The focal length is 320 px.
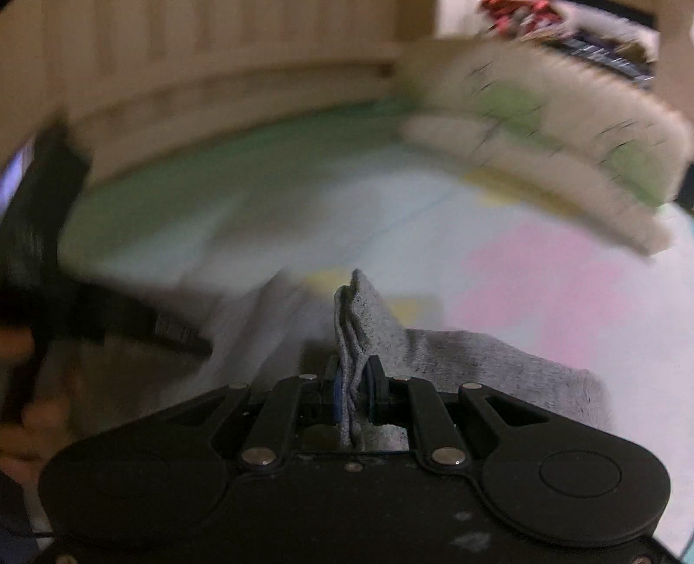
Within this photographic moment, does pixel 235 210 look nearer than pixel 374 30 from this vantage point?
Yes

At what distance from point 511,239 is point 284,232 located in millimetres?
286

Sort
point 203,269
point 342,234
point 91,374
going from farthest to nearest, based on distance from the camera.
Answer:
point 342,234 > point 203,269 > point 91,374

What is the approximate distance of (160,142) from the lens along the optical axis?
56.6cm

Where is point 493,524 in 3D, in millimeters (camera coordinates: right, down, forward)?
(22, 37, 38)

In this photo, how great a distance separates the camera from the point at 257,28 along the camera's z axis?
613mm

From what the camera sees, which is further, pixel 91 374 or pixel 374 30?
pixel 374 30

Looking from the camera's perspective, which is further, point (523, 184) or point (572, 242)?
point (523, 184)

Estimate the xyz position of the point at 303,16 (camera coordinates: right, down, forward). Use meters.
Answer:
(-0.150, -0.792, 0.673)

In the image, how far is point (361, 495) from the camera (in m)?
0.048

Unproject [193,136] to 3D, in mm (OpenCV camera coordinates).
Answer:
(-373, -356, 619)

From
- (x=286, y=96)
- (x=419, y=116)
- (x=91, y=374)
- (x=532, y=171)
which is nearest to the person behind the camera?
(x=91, y=374)

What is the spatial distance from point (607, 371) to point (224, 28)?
0.971 m

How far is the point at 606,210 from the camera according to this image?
0.424 meters

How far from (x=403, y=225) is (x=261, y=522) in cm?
38.2

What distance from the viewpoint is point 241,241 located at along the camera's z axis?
1.214 feet

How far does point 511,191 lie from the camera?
1.603 ft

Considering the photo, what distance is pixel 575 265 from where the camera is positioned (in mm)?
342

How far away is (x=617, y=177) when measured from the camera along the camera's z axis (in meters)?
0.385

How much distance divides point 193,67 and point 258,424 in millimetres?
798

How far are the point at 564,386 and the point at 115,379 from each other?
0.349 m

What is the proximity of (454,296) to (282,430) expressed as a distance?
0.261 m

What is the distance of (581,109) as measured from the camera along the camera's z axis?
0.374 m
